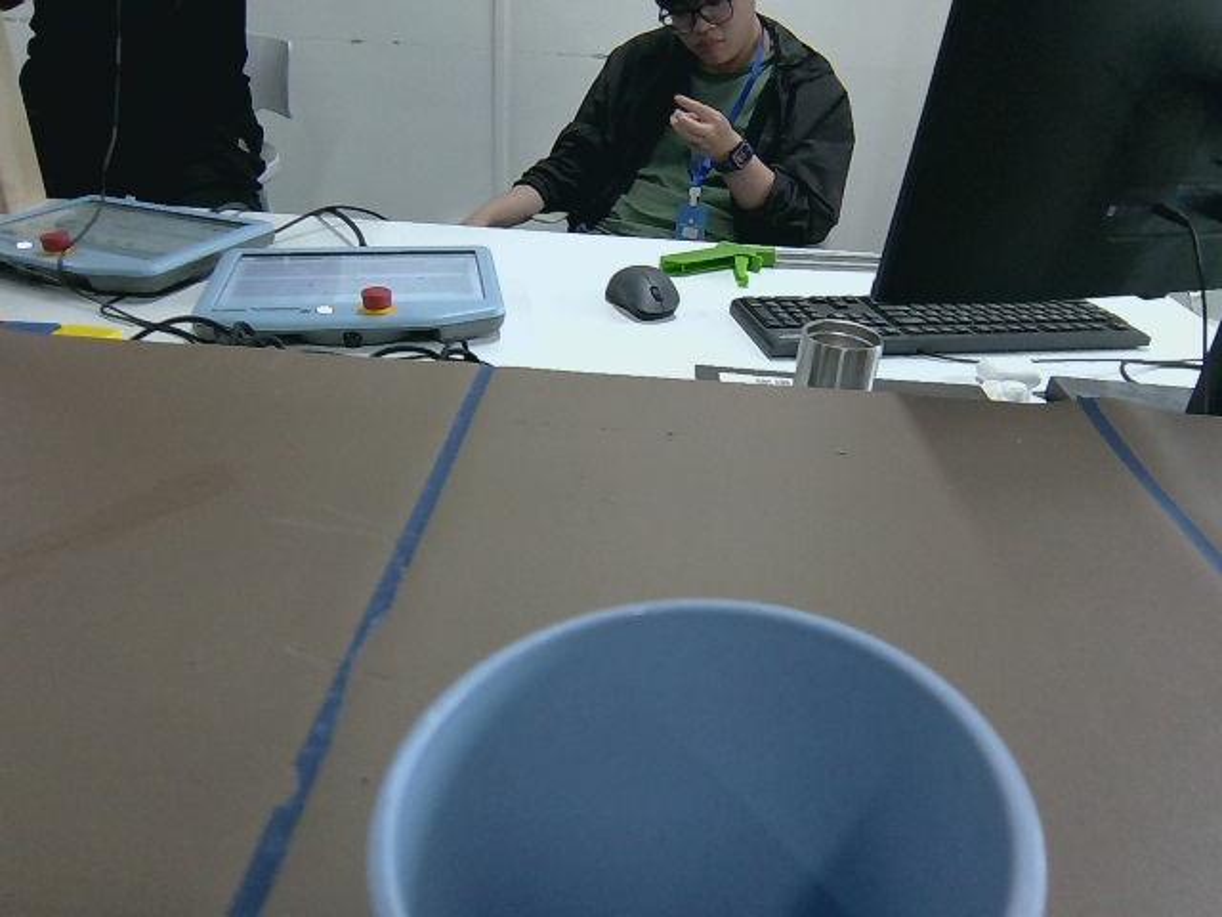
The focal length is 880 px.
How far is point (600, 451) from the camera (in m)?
0.50
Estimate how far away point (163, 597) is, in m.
0.37
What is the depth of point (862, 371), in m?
0.62
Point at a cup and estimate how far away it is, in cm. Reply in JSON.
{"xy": [837, 352], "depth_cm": 61.7}
